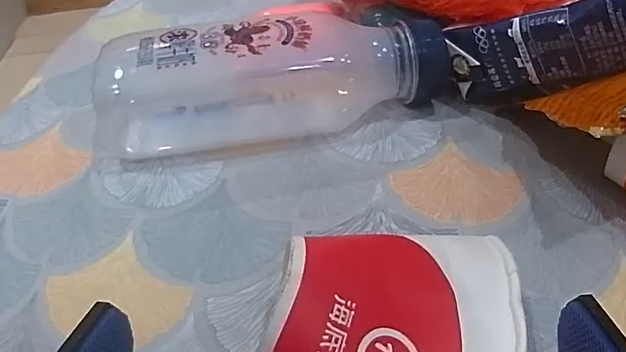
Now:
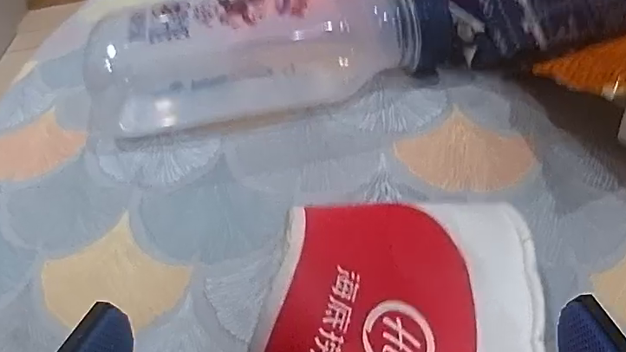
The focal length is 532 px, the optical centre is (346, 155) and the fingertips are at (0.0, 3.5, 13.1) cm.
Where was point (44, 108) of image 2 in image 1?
[49, 125]
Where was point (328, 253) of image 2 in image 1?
[326, 281]
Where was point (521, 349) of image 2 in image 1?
out of view
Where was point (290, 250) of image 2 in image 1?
[291, 277]
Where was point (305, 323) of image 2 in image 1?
[303, 347]
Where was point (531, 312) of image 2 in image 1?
[514, 341]
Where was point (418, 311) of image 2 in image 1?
[408, 337]
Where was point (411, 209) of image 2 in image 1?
[404, 239]
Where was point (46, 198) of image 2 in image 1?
[51, 214]
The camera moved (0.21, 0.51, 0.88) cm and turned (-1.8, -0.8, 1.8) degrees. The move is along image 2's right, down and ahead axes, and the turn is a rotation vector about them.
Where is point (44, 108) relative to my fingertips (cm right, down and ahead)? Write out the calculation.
Match in image 1: (49, 125)
Lens distortion: too large to triangulate
Depth by eye ~ 24.3 cm
Right of the camera ~ -15.7 cm
Down from the camera ~ -2.4 cm
From the fingertips = (right, down, depth) - fingertips = (-15.7, -2.4, 24.3) - (0.0, 3.5, 13.1) = (-15.7, -5.9, 11.2) cm
Between the fingers? no
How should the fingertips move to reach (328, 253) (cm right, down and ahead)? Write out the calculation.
Match in image 1: (326, 281)
Lens distortion: too large to triangulate
Depth by eye ~ 12.5 cm
Right of the camera = (x - centre x) * depth / focal length = (328 - 346) * 12.5 / 532 = -0.4 cm
Down from the camera = (y - centre y) * depth / focal length = (253 - 155) * 12.5 / 532 = 2.3 cm
From the fingertips = (right, down, depth) - fingertips = (-0.4, 2.3, 12.5) - (0.0, 3.5, 13.1) = (-0.4, -1.2, -0.6) cm
Between the fingers? maybe
